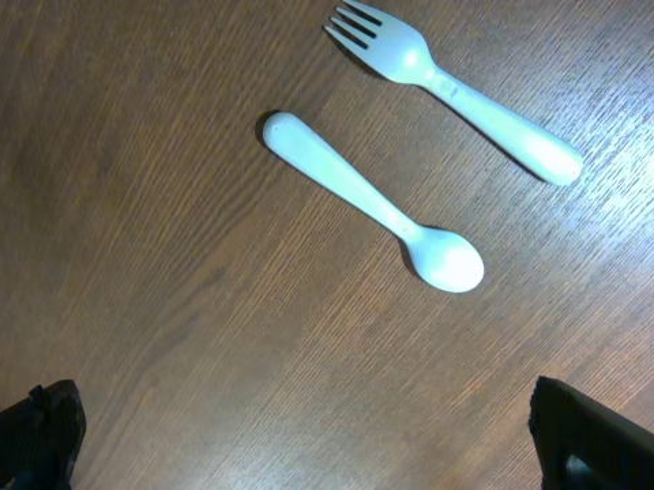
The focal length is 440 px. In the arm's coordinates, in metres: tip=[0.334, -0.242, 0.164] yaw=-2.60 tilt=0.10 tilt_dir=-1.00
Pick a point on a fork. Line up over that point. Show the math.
Fork: pixel (388, 45)
Where the gripper would land: (298, 206)
Gap right in the image ≈ 0.045 m
Gap up in the image ≈ 0.086 m
Image right, in the arm's axes = (cos(yaw), sin(yaw)) = (cos(-2.60), sin(-2.60)) = (-0.857, -0.516)
Image up, in the arm's axes = (-sin(yaw), cos(yaw)) = (0.516, -0.857)
Move = gap right * image right + gap up * image up = 0.045 * (-0.857, -0.516) + 0.086 * (0.516, -0.857) = (0.006, -0.097) m
New position = tip + move = (0.334, -0.242) + (0.006, -0.097) = (0.340, -0.339) m
Length of the move = sqrt(0.006^2 + (-0.097)^2) = 0.097 m
Lined up before the move (within 0.02 m)? 0.097 >= 0.02, so no
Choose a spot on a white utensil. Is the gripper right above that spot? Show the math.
White utensil: pixel (446, 259)
Where the gripper would land: (298, 206)
Gap right in the image ≈ 0.087 m
Gap up in the image ≈ -0.029 m
Image right, in the arm's axes = (cos(yaw), sin(yaw)) = (cos(-2.60), sin(-2.60)) = (-0.857, -0.516)
Image up, in the arm's axes = (-sin(yaw), cos(yaw)) = (0.516, -0.857)
Move = gap right * image right + gap up * image up = 0.087 * (-0.857, -0.516) + (-0.029) * (0.516, -0.857) = (-0.090, -0.020) m
New position = tip + move = (0.334, -0.242) + (-0.090, -0.020) = (0.244, -0.262) m
Length of the move = sqrt((-0.090)^2 + (-0.020)^2) = 0.092 m
Lined up (within 0.02 m)? 0.092 >= 0.02, so no
